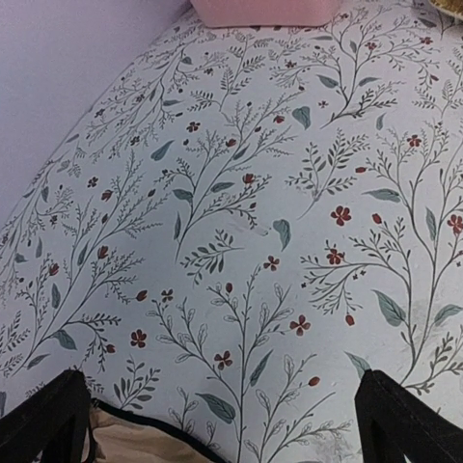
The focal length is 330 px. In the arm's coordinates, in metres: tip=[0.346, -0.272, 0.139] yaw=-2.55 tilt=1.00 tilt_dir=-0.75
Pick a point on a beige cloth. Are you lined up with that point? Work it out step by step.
Beige cloth: pixel (122, 441)
Where the gripper would land, going straight down: (288, 393)
Gap right in the image ≈ -0.124 m
Gap up in the image ≈ -0.041 m
Image right, in the arm's axes = (cos(yaw), sin(yaw)) = (cos(-2.55), sin(-2.55)) = (-0.830, -0.558)
Image up, in the arm's axes = (-sin(yaw), cos(yaw)) = (0.558, -0.830)
Move = gap right * image right + gap up * image up = -0.124 * (-0.830, -0.558) + (-0.041) * (0.558, -0.830) = (0.080, 0.103) m
New position = tip + move = (0.346, -0.272) + (0.080, 0.103) = (0.426, -0.169) m
Distance to move = sqrt(0.080^2 + 0.103^2) = 0.130 m
Lined up (within 0.02 m)? 0.130 >= 0.02, so no
